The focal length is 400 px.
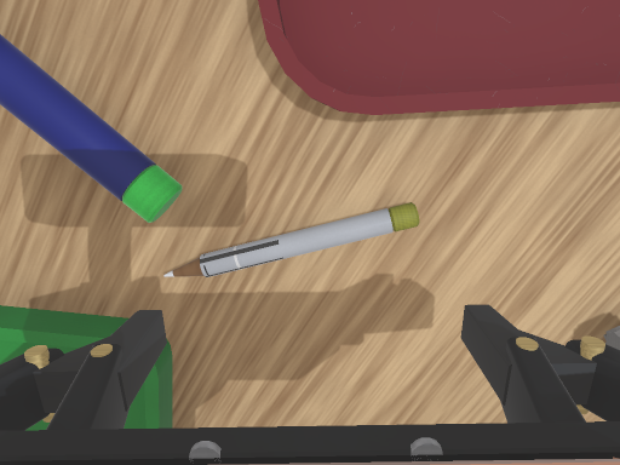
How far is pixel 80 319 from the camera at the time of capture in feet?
0.568

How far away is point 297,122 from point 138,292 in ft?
0.325

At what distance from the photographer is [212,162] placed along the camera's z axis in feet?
0.512

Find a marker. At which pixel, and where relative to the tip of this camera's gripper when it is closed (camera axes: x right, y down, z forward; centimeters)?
[82, 136], offset (-7.8, -6.0, 2.0)

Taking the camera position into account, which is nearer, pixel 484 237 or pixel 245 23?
pixel 245 23

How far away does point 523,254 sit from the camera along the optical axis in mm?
164

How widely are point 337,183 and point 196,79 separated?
0.065 m

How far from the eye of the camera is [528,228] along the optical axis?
6.33 inches

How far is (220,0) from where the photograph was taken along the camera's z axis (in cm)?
13.9

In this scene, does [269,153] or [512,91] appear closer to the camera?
[512,91]

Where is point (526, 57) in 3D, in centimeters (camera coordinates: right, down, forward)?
(7.5, -6.1, 13.9)

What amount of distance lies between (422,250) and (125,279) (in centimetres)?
12.6

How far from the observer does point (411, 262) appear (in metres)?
0.166

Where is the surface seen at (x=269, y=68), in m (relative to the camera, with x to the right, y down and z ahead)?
(-0.015, -0.059, 0.145)

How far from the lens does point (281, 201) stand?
160 mm

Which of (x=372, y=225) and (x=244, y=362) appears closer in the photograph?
(x=372, y=225)

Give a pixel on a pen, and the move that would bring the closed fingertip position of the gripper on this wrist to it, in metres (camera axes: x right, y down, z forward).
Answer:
(302, 241), offset (-0.004, -0.023, 0.038)

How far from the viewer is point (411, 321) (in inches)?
6.87

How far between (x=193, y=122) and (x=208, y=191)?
2.7 centimetres
